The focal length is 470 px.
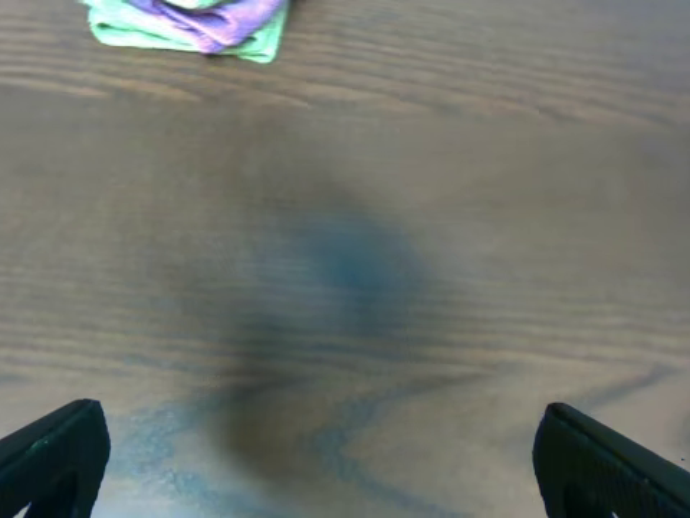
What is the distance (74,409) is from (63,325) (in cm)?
18.2

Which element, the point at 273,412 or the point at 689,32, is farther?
the point at 689,32

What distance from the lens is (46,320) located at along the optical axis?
236 mm

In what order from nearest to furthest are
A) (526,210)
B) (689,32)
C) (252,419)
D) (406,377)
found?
(252,419) → (406,377) → (526,210) → (689,32)

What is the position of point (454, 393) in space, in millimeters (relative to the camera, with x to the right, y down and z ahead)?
(59, 73, 257)

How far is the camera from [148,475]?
0.217 m

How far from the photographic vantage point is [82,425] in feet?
0.275

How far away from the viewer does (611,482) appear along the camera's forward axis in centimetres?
7.4

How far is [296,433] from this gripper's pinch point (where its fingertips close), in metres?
0.152

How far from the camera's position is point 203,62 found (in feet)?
1.046

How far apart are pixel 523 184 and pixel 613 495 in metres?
0.272

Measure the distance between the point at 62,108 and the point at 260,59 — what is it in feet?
0.442

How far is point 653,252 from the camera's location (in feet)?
1.031

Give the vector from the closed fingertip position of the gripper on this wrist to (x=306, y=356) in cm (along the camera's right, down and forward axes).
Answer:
(-1.4, 1.8, 15.6)

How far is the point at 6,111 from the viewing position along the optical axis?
280 mm

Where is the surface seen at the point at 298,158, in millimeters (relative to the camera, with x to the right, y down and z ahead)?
(-31, -64, 299)

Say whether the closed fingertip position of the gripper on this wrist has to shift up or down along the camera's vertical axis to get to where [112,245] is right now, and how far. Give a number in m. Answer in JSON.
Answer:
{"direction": "up", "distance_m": 0.042}

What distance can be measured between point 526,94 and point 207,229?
25.3cm

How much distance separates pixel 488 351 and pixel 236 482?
5.98 inches

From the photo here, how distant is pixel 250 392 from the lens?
0.786 ft

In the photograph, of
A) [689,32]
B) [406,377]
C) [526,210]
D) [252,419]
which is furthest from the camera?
[689,32]

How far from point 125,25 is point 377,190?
189 mm

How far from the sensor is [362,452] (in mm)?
237

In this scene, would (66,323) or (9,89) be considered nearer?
(66,323)

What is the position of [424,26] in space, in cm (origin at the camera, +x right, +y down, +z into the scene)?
(6.1, -18.0, 36.6)

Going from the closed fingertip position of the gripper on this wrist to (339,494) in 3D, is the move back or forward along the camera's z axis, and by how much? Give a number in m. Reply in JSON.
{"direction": "forward", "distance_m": 0.133}
